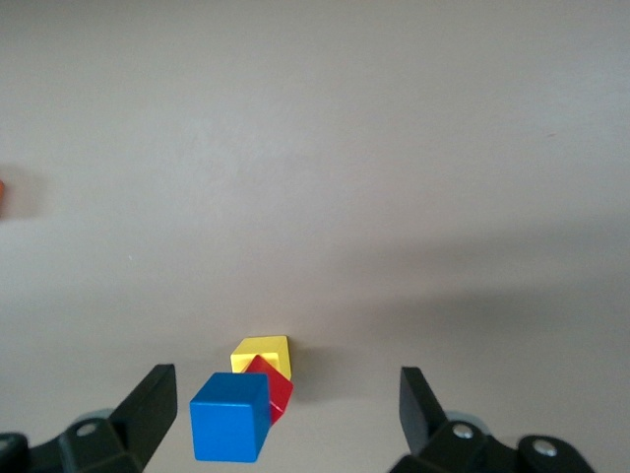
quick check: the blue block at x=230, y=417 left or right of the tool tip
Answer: Left
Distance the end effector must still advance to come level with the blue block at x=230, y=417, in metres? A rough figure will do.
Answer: Around 0.12 m
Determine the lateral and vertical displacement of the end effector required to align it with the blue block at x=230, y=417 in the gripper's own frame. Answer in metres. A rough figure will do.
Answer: 0.05 m left, 0.09 m down
